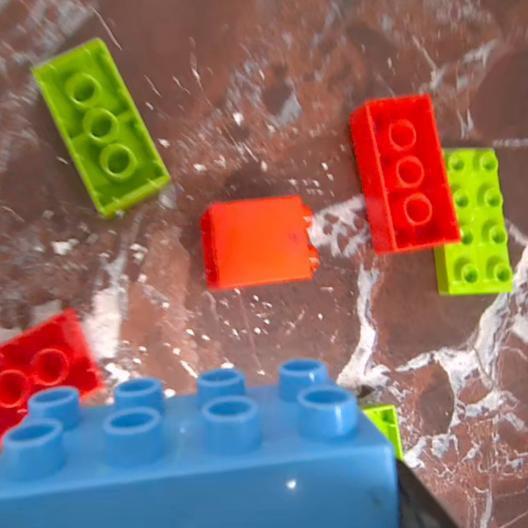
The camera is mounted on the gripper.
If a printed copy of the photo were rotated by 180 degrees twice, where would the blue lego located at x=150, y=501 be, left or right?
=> Left
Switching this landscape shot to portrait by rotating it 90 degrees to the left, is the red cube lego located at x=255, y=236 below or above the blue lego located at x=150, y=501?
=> Above
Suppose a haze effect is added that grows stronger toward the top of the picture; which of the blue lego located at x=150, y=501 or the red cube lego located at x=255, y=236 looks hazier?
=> The red cube lego
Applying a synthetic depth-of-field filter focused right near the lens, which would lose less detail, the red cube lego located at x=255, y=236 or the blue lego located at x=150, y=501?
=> The blue lego
